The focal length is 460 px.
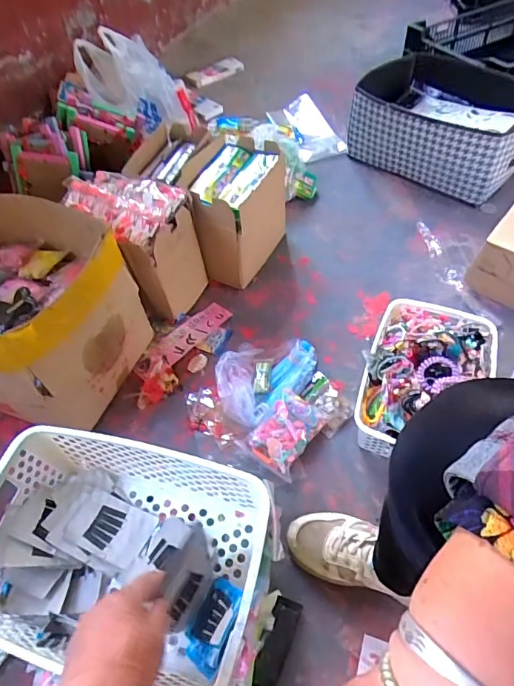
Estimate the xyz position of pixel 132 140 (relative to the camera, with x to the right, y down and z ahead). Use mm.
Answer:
(-320, -520, 1183)

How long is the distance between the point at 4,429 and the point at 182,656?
1.956ft

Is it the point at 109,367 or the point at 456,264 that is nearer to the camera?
the point at 109,367

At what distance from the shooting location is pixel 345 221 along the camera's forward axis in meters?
1.171

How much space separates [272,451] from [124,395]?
0.325 metres

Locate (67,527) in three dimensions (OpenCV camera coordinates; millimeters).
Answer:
(-207, 201, 503)

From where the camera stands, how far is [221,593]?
458mm

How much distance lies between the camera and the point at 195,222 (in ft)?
3.086

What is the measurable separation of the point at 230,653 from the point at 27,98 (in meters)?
1.681

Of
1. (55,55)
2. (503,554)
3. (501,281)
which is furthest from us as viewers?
(55,55)

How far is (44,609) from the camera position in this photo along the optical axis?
1.543ft

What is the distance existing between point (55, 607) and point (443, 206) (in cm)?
118.4

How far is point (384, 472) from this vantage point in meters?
0.768

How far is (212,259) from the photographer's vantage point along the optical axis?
1.020 m

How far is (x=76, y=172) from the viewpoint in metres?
1.107

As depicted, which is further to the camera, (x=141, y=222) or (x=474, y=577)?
(x=141, y=222)

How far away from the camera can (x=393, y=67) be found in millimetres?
1266

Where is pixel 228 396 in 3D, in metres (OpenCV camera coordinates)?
(-0.051, 0.097, 0.829)

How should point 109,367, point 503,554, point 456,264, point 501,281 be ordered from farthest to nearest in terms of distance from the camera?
point 456,264 → point 501,281 → point 109,367 → point 503,554

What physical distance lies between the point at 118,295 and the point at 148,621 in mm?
577

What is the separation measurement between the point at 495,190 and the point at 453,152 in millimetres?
158

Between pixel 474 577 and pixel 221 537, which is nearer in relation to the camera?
pixel 474 577

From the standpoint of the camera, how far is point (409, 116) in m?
1.135
